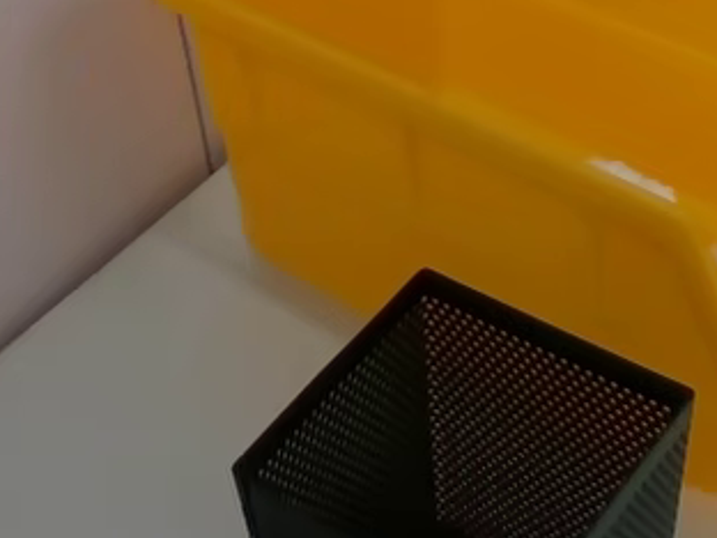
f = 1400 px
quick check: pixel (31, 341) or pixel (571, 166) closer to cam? pixel (571, 166)
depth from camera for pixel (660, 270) 338 millimetres
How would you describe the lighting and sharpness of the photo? Dim and slightly blurry
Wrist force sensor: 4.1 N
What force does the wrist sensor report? The wrist sensor reports a force of 4.1 N.
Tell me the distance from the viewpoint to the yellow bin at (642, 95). 477 millimetres
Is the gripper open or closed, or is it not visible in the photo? No gripper visible
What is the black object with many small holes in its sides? It is a square, open-topped mesh container, like a pen holder.
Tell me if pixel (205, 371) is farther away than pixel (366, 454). yep
